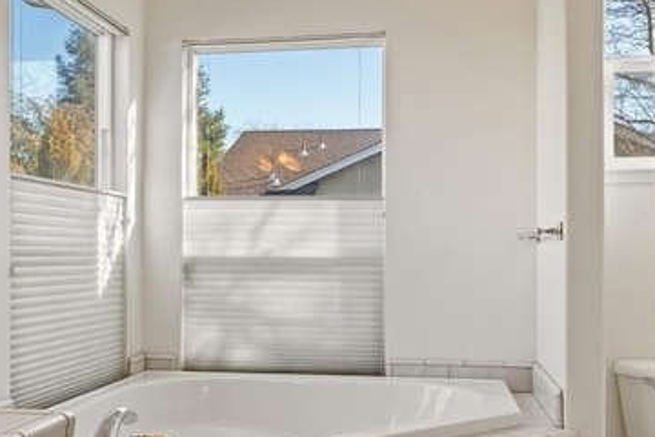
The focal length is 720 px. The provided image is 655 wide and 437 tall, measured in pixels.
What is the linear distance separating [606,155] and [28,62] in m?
2.28

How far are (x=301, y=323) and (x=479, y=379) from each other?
0.81 m

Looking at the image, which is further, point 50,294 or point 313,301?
point 313,301

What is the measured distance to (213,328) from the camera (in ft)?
10.7

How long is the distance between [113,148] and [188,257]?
1.94ft

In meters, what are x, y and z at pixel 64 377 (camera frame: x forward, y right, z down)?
(2.60, -0.97, 0.59)

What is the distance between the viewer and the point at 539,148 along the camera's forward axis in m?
3.00

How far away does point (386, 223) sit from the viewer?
3168 mm

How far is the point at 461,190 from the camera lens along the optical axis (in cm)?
312

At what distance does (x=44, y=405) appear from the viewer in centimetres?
247

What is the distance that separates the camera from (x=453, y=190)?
3126 mm

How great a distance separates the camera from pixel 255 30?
130 inches

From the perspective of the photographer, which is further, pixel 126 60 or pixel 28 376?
pixel 126 60

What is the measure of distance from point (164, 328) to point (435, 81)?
5.42 feet

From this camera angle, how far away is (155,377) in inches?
122

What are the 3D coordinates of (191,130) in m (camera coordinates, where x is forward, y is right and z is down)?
(3.38, -0.64, -0.41)

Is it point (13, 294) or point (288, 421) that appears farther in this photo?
point (288, 421)

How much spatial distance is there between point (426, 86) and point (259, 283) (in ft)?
3.75

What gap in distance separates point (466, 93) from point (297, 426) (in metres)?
1.59

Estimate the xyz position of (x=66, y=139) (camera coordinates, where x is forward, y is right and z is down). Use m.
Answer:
(2.76, -1.00, -0.30)

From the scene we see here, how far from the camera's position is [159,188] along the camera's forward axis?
3318mm
